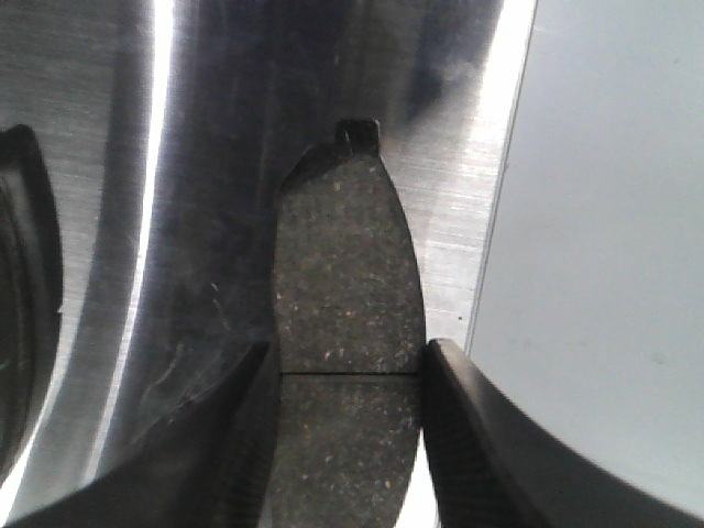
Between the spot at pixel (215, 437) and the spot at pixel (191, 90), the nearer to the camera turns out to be the spot at pixel (215, 437).
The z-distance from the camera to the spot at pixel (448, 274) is 6 inches.
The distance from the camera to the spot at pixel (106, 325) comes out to 6 inches.
